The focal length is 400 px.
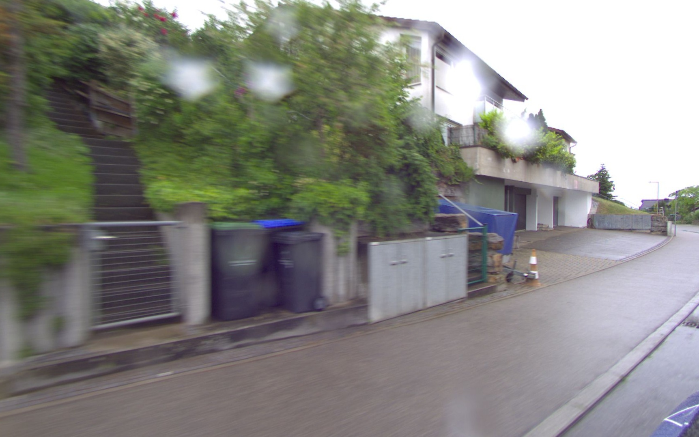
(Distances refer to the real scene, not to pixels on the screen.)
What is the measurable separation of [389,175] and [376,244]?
1396 millimetres

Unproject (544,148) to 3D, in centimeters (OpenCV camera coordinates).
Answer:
(768, -263, 1574)

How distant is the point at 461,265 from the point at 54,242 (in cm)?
551

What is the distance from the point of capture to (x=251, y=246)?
176 inches

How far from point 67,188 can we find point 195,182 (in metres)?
1.57

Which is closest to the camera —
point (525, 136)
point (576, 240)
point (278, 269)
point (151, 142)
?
point (278, 269)

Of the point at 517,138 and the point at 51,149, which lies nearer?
the point at 51,149

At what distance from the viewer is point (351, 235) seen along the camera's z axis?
534 centimetres

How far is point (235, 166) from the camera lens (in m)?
5.48

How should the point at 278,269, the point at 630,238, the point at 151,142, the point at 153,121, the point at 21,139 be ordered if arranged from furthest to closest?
the point at 630,238 > the point at 153,121 > the point at 151,142 > the point at 21,139 > the point at 278,269

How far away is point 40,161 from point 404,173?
5241 millimetres

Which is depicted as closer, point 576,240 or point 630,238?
point 576,240

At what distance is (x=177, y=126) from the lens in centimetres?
689

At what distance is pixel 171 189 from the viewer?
4874mm

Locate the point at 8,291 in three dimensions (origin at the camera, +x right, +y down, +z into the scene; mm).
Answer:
(-2654, 552, 3172)

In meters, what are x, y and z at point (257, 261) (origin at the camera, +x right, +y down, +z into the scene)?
(-1.03, 0.47, 4.53)

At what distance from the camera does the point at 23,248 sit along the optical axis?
10.3 feet

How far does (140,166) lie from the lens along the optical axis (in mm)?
6539

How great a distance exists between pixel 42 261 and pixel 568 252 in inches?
582

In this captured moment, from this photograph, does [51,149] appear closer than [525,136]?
Yes

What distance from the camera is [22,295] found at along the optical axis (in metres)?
3.17

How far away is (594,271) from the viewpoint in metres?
10.4

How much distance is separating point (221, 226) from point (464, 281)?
4.22 metres
